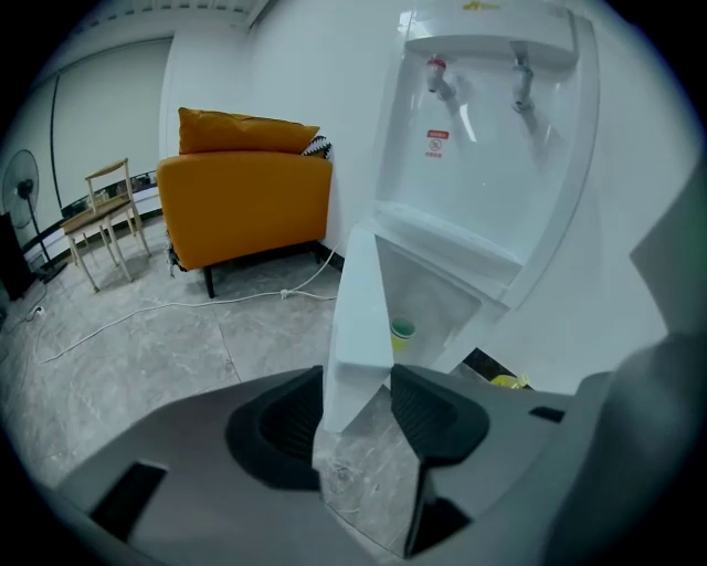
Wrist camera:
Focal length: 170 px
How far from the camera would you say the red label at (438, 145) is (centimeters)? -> 18.8 centimeters, roughly.
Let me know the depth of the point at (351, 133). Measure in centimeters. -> Roughly 53.7 centimeters from the viewpoint.
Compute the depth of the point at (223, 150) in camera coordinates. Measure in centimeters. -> About 36.8 centimeters from the camera.
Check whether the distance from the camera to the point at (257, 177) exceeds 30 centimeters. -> yes
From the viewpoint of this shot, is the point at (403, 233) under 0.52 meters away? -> yes
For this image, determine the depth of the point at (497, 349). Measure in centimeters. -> The depth is 43.1 centimeters.
